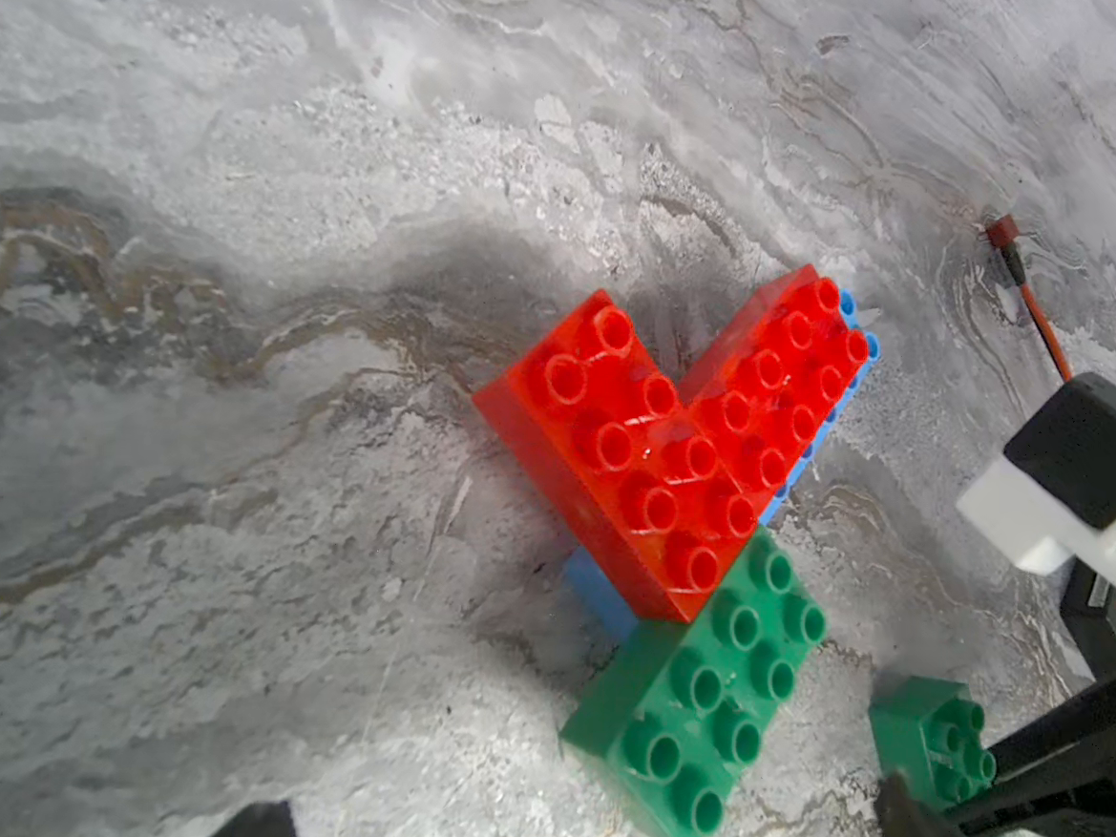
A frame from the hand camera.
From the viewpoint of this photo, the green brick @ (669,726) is 13 cm away.
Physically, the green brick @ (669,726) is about 6 cm in length.
